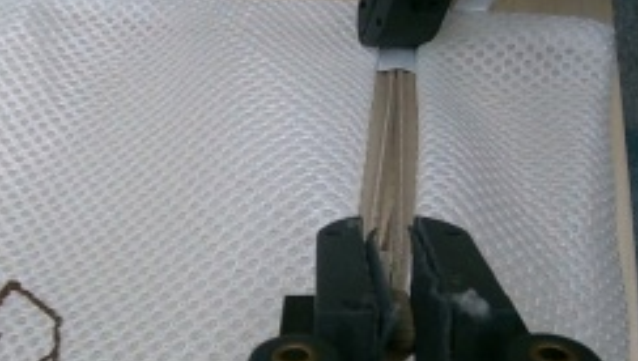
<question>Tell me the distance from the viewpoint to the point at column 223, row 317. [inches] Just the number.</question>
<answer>6.1</answer>
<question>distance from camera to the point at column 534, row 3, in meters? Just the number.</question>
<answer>0.215</answer>
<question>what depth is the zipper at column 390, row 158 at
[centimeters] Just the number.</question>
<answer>17.4</answer>
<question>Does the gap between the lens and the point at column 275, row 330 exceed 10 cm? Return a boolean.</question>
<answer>true</answer>
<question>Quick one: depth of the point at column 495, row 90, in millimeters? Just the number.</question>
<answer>186</answer>
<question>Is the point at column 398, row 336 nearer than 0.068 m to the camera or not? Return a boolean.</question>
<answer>false</answer>
